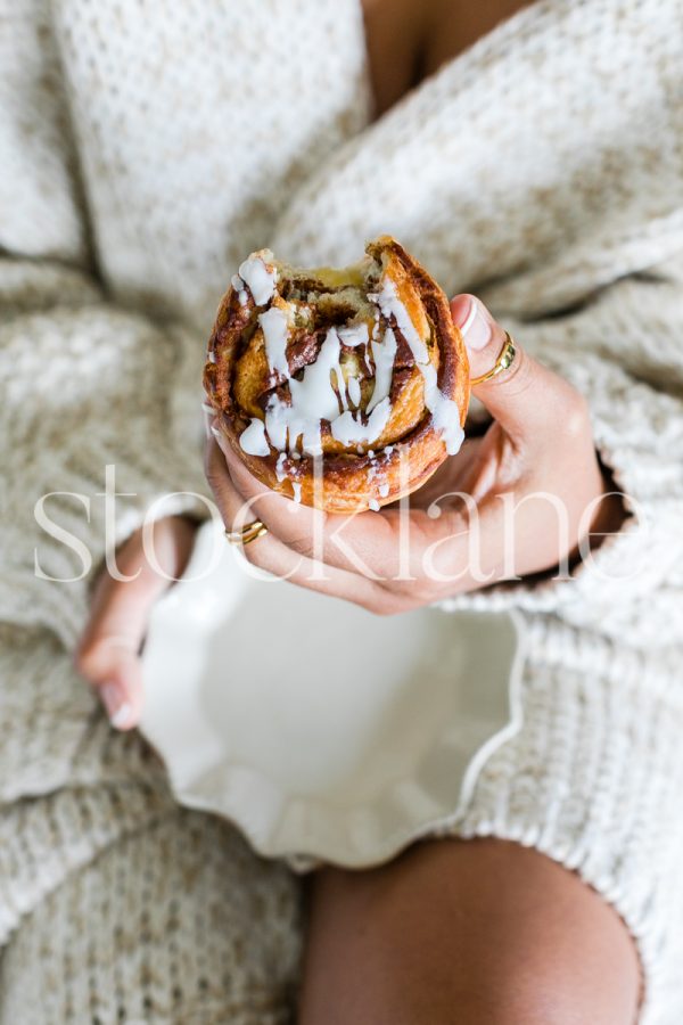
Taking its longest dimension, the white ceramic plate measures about 0.172 meters.
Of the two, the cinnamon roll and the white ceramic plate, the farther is the white ceramic plate.
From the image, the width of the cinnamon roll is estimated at 0.088 meters.
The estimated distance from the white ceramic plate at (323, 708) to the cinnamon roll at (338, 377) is 0.245 meters.
